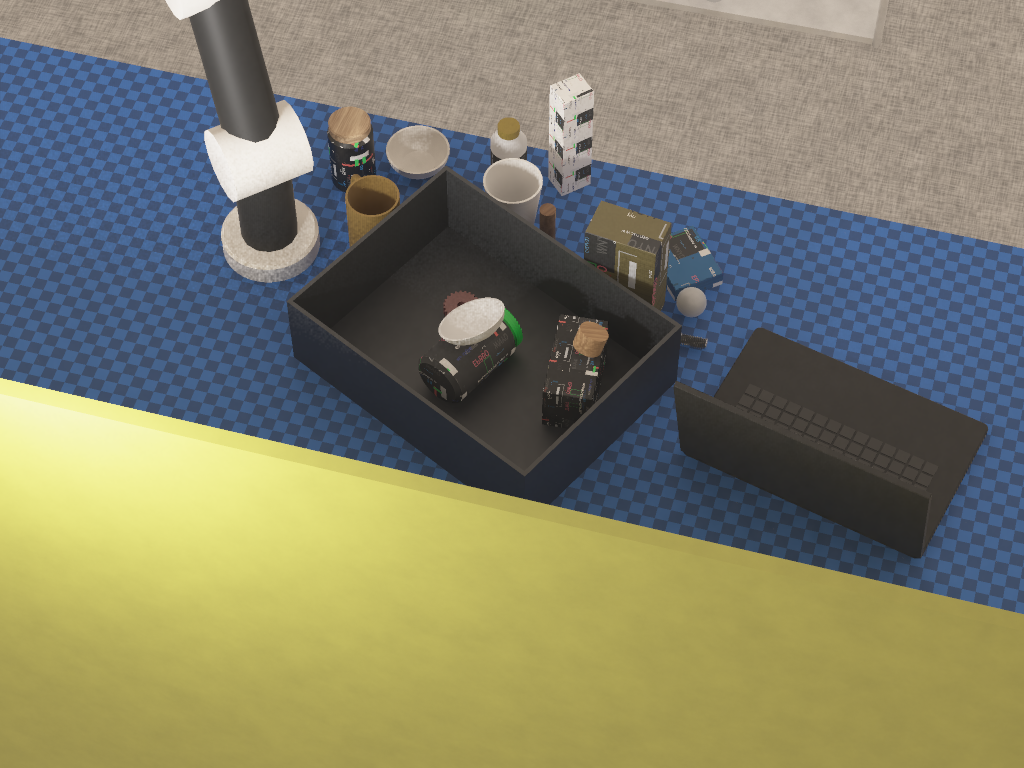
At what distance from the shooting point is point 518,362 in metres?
3.023

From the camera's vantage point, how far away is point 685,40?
4.559 metres

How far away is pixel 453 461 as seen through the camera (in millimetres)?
2896

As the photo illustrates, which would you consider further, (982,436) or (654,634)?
(982,436)

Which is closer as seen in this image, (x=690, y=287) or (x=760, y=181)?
(x=690, y=287)

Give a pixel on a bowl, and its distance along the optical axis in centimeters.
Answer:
(472, 321), 296.4 centimeters

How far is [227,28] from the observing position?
2.843m

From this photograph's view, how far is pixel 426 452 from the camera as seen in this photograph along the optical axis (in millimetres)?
2935

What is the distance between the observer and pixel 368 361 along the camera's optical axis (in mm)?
2880

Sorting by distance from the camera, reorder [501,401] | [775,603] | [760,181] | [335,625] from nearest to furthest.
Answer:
[775,603] < [335,625] < [501,401] < [760,181]

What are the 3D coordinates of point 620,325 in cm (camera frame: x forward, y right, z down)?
(300.6, 14.1, -7.6)

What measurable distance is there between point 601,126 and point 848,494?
1.783 meters

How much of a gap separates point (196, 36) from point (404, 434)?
560 millimetres

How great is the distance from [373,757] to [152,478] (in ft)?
2.067

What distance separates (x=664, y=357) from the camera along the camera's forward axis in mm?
2926

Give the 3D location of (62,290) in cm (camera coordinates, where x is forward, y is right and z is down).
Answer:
(309.6, -60.0, -12.5)

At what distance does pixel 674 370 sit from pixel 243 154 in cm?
61.4

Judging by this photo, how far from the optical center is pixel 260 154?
2.932 meters

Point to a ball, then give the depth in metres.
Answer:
[691,302], 3.039 metres
